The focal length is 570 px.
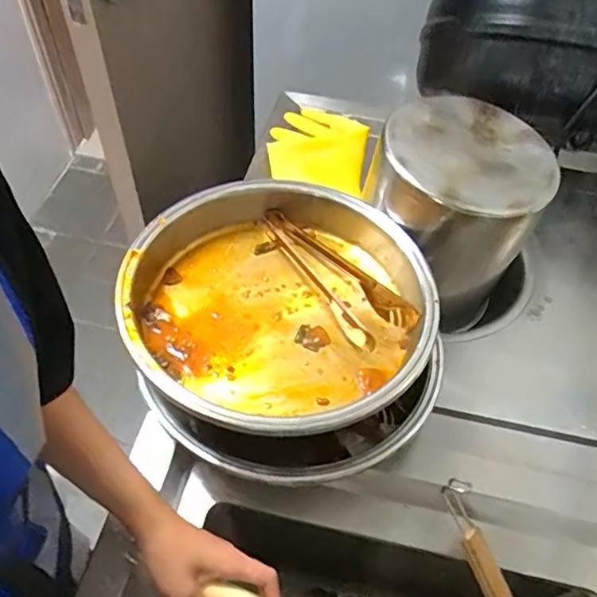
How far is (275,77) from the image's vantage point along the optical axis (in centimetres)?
176.7

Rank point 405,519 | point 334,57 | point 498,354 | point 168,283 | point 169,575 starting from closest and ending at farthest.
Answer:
point 169,575 → point 405,519 → point 168,283 → point 498,354 → point 334,57

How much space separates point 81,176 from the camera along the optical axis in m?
1.820

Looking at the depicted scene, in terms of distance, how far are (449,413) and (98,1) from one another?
0.716 metres

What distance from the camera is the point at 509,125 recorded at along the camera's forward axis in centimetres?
66.5

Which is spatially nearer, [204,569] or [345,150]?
[204,569]

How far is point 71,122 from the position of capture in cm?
174.5

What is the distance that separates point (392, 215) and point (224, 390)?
0.935 feet

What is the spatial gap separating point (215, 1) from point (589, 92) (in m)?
0.720

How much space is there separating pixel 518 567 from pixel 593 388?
24.8 centimetres

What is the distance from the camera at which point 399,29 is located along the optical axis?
1.316 m

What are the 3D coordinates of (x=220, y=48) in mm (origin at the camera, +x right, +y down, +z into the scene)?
(-161, -516, 1174)

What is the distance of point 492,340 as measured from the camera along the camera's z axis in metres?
0.728

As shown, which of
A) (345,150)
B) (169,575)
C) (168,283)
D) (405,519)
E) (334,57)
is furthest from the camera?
(334,57)

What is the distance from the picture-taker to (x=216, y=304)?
637mm

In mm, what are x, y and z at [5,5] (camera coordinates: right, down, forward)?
(-794, -792, 1537)

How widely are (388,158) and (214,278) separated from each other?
0.790ft

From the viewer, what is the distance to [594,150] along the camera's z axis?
890 millimetres

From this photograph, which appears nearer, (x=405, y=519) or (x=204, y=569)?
(x=204, y=569)

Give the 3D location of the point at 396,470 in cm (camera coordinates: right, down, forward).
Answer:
(10.4, 18.3, 60.4)

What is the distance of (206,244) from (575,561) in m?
0.520

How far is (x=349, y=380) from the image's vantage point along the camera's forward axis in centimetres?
58.8

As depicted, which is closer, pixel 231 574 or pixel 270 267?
pixel 231 574
